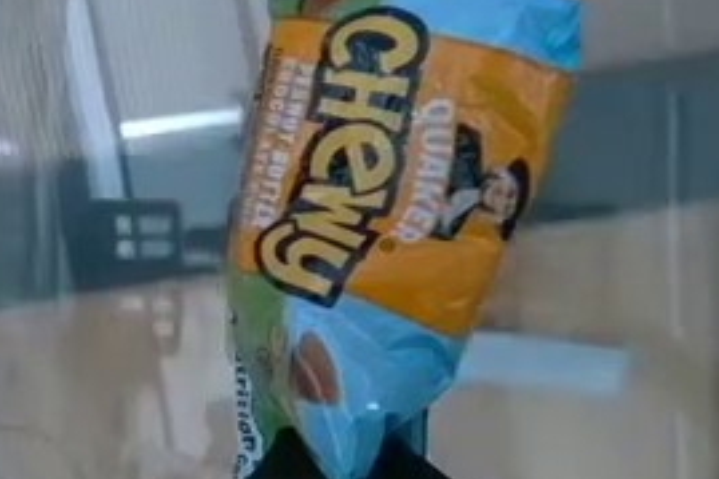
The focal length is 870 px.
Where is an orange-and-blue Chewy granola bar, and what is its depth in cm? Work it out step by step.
Location: (386, 188)
Opposite edges: (236, 203), (506, 244)
Apparent size = sqrt((506 - 236)^2 + (244 - 203)^2) = 273 px
Actual size ≈ 3.1 cm
Distance = focal length * actual size / apparent size = 870 * 3.1 / 273 = 9.9 cm
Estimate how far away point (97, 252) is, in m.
0.17
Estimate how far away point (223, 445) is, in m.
0.17
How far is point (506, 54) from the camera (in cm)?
9.4
